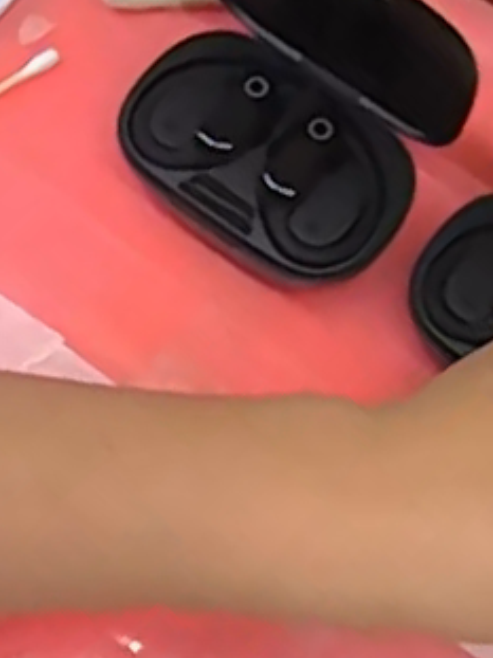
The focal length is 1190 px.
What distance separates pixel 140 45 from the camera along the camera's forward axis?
1.268ft

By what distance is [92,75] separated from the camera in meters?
0.382

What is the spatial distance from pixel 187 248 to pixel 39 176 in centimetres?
5.2

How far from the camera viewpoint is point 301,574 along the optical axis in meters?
0.243

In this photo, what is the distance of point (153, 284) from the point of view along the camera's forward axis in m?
0.360

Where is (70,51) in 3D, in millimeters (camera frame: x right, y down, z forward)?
(-56, -88, 384)

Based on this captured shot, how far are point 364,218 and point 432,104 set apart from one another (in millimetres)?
37

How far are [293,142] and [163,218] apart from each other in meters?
0.049

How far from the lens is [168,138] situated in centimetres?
34.9

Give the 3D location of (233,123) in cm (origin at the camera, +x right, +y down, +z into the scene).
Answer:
(-0.4, -5.9, 34.6)

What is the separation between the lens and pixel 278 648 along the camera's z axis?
0.321 metres

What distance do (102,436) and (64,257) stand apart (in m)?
0.119

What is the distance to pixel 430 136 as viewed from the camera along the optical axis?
346mm

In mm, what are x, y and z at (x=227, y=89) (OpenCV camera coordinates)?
(-5, -69, 349)

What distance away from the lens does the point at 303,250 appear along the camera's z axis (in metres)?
0.339

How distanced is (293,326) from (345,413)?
91 millimetres

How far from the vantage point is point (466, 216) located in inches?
13.67
